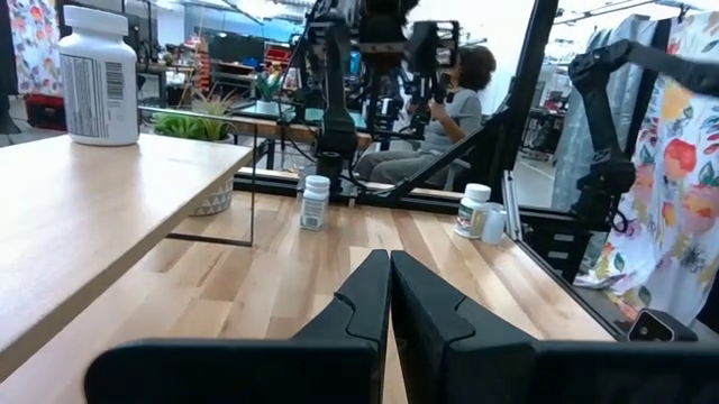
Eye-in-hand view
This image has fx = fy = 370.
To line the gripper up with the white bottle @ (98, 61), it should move 26.9 cm left and 6.8 cm up.
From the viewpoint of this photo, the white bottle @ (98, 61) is 35.1 cm away.
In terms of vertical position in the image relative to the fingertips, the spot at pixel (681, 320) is further down.
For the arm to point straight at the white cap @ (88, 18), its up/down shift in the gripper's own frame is 10.6 cm up.
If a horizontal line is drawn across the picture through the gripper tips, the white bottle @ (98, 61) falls above it.
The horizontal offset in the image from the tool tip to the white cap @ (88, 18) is 27.5 cm left.
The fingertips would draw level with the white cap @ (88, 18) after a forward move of 28.8 cm.
